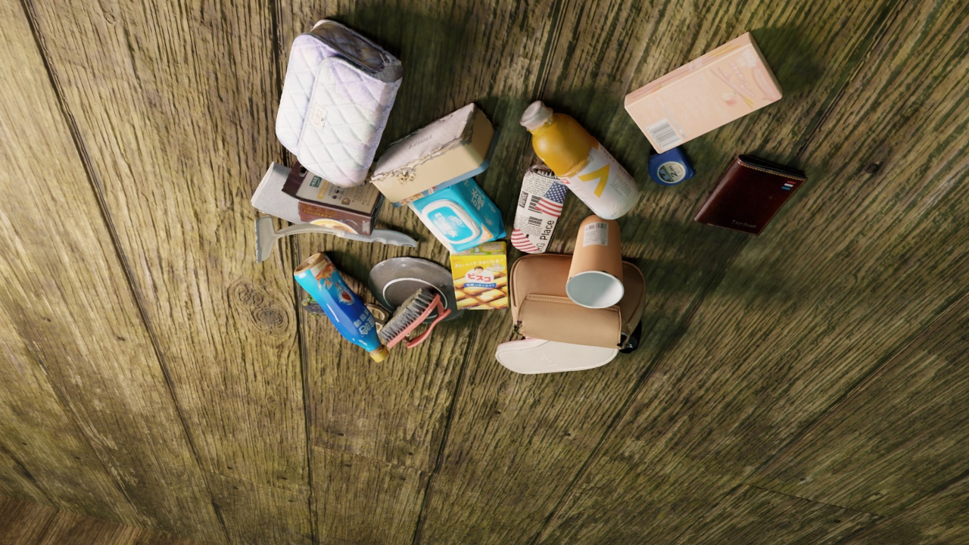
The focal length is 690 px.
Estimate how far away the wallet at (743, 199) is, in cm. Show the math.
Edge pixels: (694, 218), (806, 177)
Physical size ~ 15.9 cm
Size in pixels = sqrt((806 - 694)**2 + (218 - 177)**2) = 119 px
Depth = focal length * physical size / size in pixels = 690 * 15.9 / 119 = 92.2 cm
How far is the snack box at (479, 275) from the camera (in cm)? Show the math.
Edge pixels: (485, 242), (485, 309)
Physical size ~ 10.8 cm
Size in pixels = 309 - 242 = 67 px
Depth = focal length * physical size / size in pixels = 690 * 10.8 / 67 = 111.2 cm
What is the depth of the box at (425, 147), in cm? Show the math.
Edge pixels: (376, 188), (494, 128)
Physical size ~ 17.3 cm
Size in pixels = sqrt((494 - 376)**2 + (188 - 128)**2) = 132 px
Depth = focal length * physical size / size in pixels = 690 * 17.3 / 132 = 90.4 cm
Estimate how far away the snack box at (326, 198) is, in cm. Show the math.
Edge pixels: (282, 187), (377, 214)
Physical size ~ 13.8 cm
Size in pixels = sqrt((377 - 282)**2 + (214 - 187)**2) = 99 px
Depth = focal length * physical size / size in pixels = 690 * 13.8 / 99 = 96.2 cm
